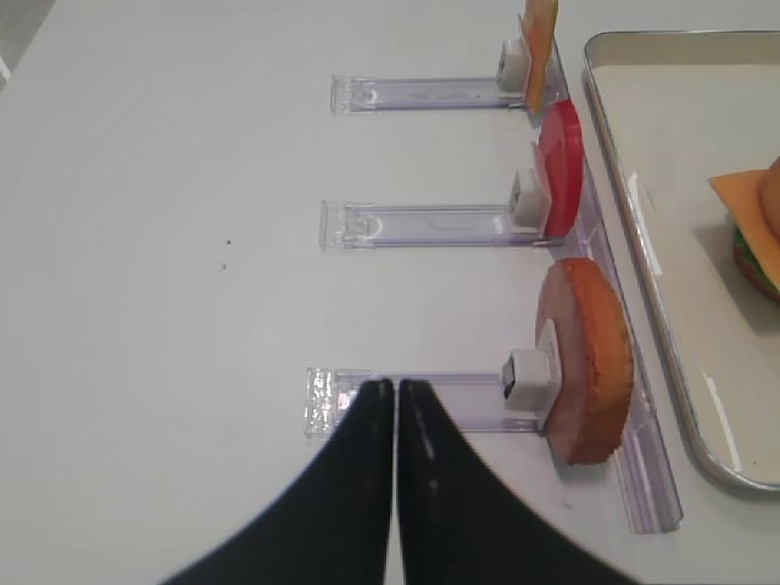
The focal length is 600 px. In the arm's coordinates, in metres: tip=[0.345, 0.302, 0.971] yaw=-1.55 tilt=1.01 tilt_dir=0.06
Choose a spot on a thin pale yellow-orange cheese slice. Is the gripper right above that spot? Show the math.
Thin pale yellow-orange cheese slice: pixel (539, 37)
Where the gripper would land: (414, 574)
Error right in the image ≈ 0.097 m
Error up in the image ≈ 0.321 m
Image right, in the arm's axes = (cos(yaw), sin(yaw)) = (cos(-1.55), sin(-1.55)) = (0.021, -1.000)
Image up, in the arm's axes = (-sin(yaw), cos(yaw)) = (1.000, 0.021)
Move = error right · image right + error up · image up = 0.097 · (0.021, -1.000) + 0.321 · (1.000, 0.021) = (0.323, -0.090) m
New position = tip + move = (0.345, 0.302) + (0.323, -0.090) = (0.668, 0.212) m
Length of the move = √(0.323² + (-0.090)²) = 0.335 m
Lined up (within 0.02 m)? 0.335 ≥ 0.02, so no
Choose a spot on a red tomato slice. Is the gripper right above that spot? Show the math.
Red tomato slice: pixel (560, 165)
Where the gripper would land: (414, 574)
Error right in the image ≈ 0.091 m
Error up in the image ≈ 0.200 m
Image right, in the arm's axes = (cos(yaw), sin(yaw)) = (cos(-1.55), sin(-1.55)) = (0.021, -1.000)
Image up, in the arm's axes = (-sin(yaw), cos(yaw)) = (1.000, 0.021)
Move = error right · image right + error up · image up = 0.091 · (0.021, -1.000) + 0.200 · (1.000, 0.021) = (0.202, -0.087) m
New position = tip + move = (0.345, 0.302) + (0.202, -0.087) = (0.547, 0.215) m
Length of the move = √(0.202² + (-0.087)²) = 0.220 m
Lined up (within 0.02 m)? 0.220 ≥ 0.02, so no
